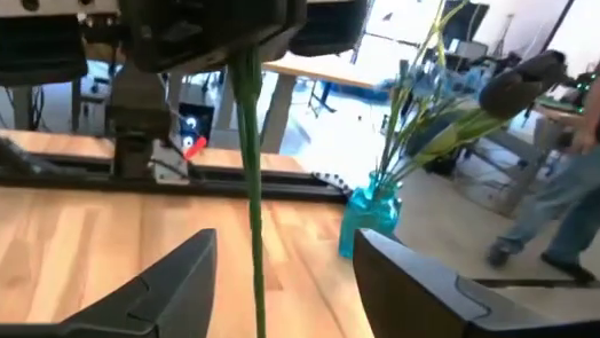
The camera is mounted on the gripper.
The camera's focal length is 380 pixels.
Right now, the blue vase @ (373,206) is 403 mm from the gripper tips.
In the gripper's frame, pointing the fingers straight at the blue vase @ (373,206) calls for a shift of 138 mm to the right and 143 mm down.
